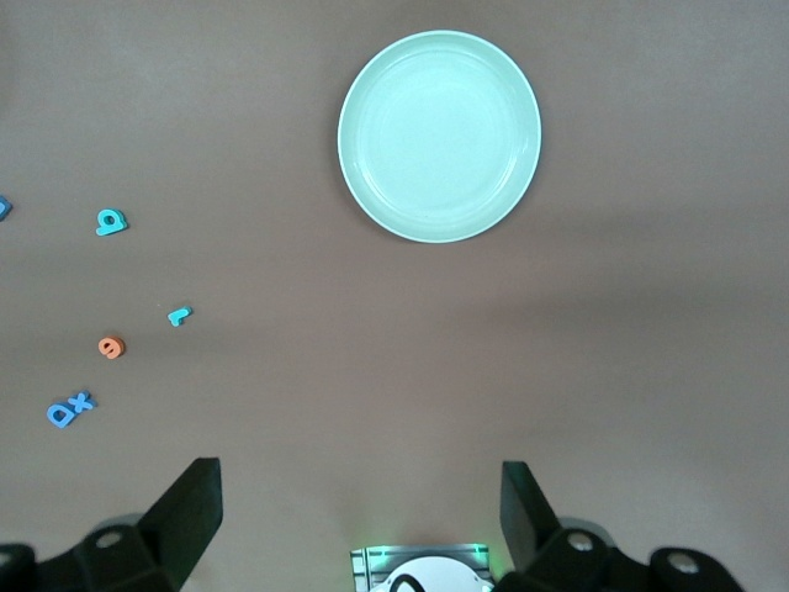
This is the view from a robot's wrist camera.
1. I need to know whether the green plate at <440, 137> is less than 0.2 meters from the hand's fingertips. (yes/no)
No
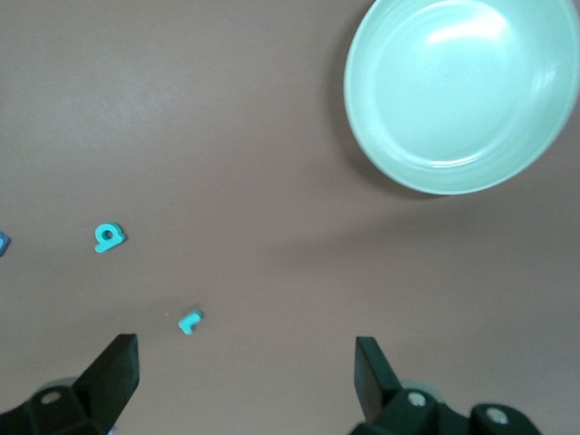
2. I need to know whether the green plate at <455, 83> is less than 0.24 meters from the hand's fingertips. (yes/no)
No
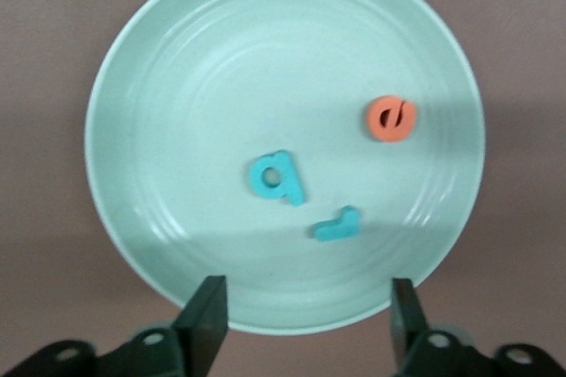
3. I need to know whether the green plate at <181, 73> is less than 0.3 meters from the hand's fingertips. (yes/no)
Yes
